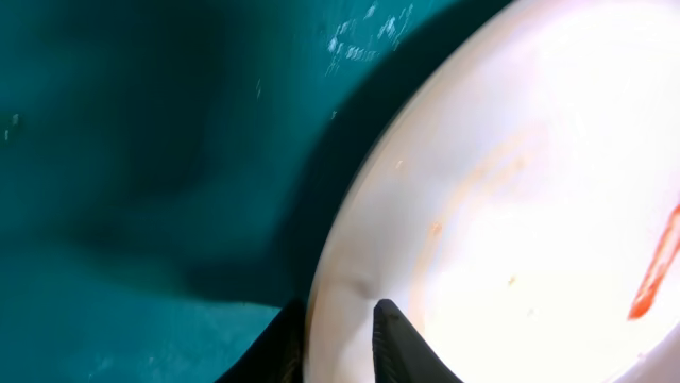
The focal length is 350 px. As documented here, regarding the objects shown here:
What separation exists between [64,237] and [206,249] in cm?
3.0

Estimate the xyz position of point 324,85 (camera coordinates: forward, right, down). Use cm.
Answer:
(8.2, -0.4, -2.5)

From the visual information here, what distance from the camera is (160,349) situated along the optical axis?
3.65 inches

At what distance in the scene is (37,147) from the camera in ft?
0.227

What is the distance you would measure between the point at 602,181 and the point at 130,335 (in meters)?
0.154

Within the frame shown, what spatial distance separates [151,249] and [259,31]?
0.057 m

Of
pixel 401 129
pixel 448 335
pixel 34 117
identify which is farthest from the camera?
pixel 448 335

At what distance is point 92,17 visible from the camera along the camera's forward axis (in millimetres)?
65

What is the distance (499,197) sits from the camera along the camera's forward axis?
0.108 metres

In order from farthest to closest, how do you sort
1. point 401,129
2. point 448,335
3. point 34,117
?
point 448,335
point 401,129
point 34,117

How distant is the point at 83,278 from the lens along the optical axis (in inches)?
3.17

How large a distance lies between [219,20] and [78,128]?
0.120 feet

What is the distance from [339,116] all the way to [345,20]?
22 mm

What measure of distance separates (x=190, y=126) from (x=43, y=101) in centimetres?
2.7

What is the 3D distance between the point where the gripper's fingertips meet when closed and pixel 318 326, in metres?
0.009

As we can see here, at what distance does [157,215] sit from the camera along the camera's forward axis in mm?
80

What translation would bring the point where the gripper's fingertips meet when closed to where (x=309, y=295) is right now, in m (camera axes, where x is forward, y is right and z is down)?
(0.004, -0.008, -0.004)

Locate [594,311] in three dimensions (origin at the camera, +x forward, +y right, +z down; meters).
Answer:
(0.140, 0.104, 0.049)

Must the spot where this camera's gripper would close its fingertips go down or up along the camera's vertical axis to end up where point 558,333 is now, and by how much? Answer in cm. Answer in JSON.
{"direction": "down", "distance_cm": 2.3}

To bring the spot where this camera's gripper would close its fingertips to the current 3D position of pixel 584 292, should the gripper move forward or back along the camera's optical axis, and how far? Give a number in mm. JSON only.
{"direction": "forward", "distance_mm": 39}

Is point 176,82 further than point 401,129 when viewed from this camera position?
No

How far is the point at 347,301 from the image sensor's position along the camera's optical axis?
100 millimetres

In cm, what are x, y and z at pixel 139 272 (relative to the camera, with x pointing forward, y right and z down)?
(8.4, -5.0, 2.0)

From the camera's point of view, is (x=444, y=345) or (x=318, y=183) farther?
(x=444, y=345)

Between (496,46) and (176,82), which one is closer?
(176,82)

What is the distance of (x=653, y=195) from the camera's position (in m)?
0.128

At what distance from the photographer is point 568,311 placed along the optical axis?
0.136m
